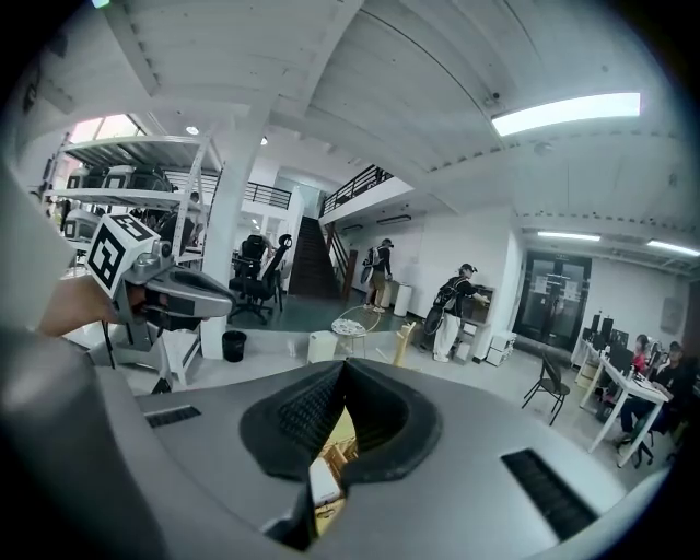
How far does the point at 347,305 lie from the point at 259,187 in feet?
19.711

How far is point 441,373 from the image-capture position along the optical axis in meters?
1.892

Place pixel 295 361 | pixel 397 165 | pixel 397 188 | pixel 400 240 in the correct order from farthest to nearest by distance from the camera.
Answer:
pixel 400 240 > pixel 397 188 > pixel 397 165 > pixel 295 361

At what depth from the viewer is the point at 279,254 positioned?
1882mm

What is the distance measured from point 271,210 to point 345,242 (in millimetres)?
3284

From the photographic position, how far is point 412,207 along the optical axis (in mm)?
3571

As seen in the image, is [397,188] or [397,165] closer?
[397,165]

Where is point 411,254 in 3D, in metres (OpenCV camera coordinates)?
(1.550, -0.533, 3.885)

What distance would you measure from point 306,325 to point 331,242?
3.726 m

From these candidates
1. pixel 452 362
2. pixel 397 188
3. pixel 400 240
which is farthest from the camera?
pixel 400 240

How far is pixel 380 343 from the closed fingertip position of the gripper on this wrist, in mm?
2601

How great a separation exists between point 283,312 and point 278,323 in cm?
42.1

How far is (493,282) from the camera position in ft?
7.301

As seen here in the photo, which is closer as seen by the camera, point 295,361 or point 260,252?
point 295,361

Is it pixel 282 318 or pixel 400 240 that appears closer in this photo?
pixel 282 318

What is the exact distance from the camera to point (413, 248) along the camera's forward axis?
3.840m

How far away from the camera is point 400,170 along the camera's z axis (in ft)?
6.594

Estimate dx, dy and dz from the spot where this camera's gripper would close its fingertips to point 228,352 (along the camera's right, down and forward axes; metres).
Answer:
(-1.216, 0.727, 1.252)

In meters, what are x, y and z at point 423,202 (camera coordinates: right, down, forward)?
(1.626, -1.586, 3.220)

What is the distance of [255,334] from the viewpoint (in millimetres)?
1659

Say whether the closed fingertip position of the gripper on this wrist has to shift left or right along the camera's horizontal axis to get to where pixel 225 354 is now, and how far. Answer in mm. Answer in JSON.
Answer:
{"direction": "left", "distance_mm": 1256}

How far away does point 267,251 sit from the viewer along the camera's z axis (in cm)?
358.4

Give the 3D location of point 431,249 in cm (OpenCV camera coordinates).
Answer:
(183.5, -57.8, 340.7)

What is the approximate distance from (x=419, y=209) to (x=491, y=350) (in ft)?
10.936

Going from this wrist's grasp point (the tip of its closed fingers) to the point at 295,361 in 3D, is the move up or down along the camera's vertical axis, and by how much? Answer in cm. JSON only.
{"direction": "down", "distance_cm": 93.7}

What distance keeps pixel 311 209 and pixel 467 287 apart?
6.935 metres

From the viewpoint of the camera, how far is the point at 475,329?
81.70 inches
